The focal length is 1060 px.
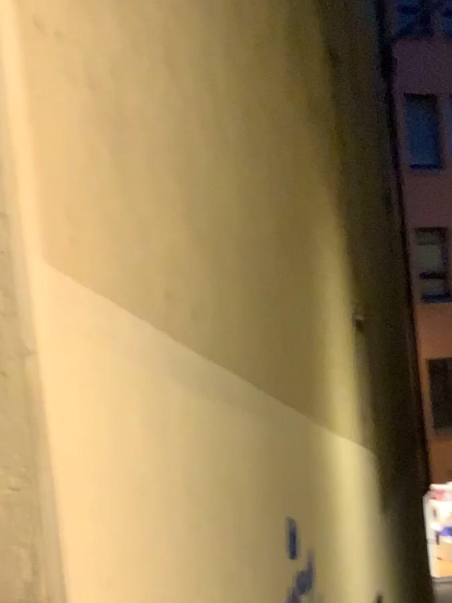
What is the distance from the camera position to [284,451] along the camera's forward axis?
3701 mm

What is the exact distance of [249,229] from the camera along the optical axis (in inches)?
138

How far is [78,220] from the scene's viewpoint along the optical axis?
1.89 meters

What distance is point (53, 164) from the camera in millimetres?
1826

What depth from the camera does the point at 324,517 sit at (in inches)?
172

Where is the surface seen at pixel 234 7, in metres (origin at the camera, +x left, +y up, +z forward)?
(-0.03, 0.93, 3.50)

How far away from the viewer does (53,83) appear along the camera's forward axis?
6.14ft

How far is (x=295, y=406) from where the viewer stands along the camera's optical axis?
13.2ft

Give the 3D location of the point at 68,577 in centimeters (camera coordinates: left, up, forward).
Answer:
(25, -44, 168)

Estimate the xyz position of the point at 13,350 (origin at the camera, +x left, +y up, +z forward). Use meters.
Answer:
(0.34, -0.08, 1.72)

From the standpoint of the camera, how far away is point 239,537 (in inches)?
115

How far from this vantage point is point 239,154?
341 centimetres
